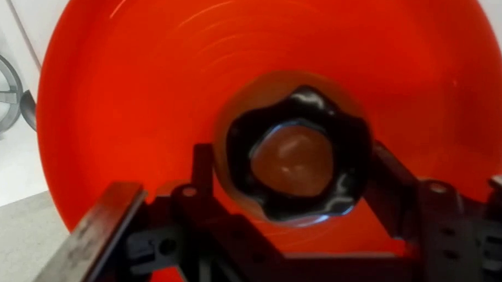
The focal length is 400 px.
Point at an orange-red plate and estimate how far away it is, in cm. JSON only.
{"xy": [214, 5], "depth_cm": 16.8}
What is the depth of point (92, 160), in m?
0.188
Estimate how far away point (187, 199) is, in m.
0.118
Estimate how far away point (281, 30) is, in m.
0.167
